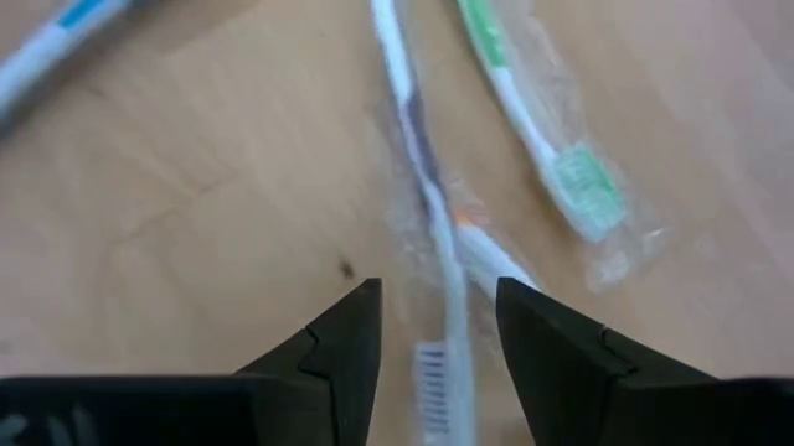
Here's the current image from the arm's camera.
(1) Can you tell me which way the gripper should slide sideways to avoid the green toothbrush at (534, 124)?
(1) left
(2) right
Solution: 1
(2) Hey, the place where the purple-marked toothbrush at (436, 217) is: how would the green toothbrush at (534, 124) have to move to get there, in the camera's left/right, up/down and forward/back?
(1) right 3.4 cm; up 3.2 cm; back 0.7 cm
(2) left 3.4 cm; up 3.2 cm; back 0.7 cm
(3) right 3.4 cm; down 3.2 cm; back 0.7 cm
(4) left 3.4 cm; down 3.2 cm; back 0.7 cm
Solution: 4
